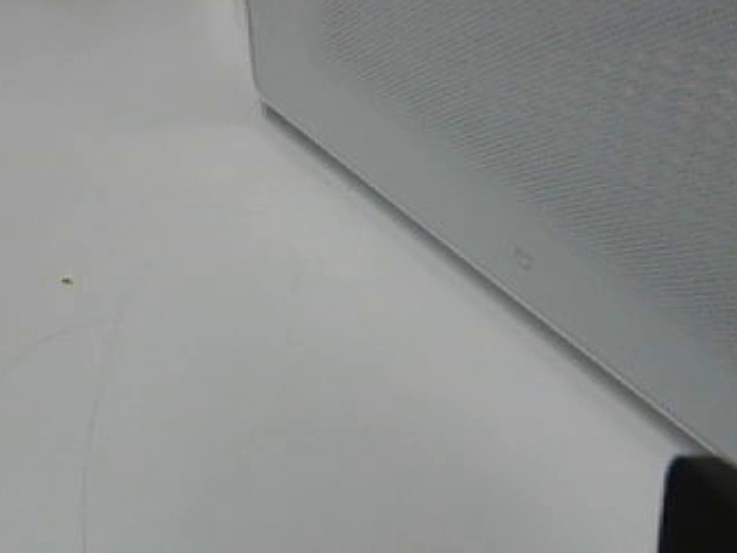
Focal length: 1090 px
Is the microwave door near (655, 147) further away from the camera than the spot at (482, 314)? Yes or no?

no

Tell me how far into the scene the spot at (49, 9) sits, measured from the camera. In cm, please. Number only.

62.4

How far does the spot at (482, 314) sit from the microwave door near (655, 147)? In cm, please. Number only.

14.0

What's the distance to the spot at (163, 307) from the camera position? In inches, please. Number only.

18.7

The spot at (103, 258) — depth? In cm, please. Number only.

49.5

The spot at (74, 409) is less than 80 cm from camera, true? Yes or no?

yes

